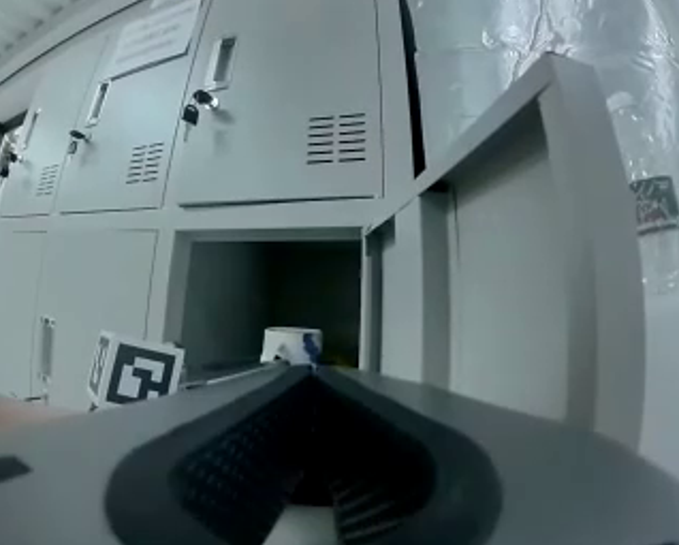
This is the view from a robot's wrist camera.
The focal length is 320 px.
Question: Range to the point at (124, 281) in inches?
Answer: 15.4 in

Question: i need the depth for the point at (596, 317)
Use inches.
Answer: 2.7 in

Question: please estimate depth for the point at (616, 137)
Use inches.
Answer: 2.9 in

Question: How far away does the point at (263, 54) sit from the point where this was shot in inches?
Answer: 14.5 in

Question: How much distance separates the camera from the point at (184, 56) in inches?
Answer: 16.1 in

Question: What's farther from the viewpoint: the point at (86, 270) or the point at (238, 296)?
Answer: The point at (238, 296)

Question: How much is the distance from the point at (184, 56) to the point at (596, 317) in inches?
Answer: 23.0 in

